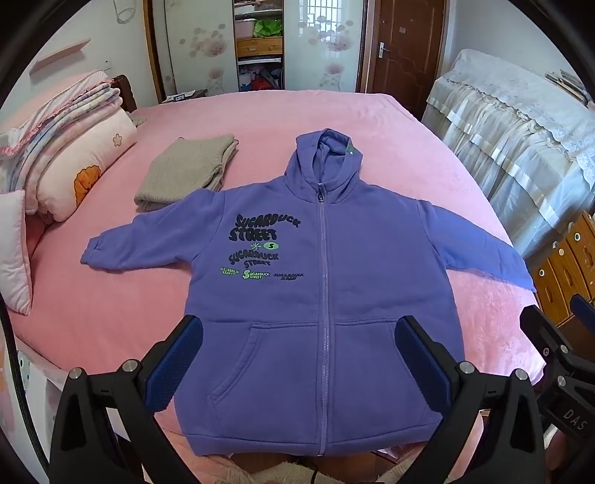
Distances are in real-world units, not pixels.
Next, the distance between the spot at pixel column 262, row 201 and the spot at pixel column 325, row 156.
Roughly 23.1 cm in a straight line.
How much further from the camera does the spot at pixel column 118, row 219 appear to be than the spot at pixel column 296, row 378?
The spot at pixel column 118, row 219 sits 21.6 cm further back.
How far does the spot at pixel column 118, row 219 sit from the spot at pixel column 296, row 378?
59.8 cm or so.
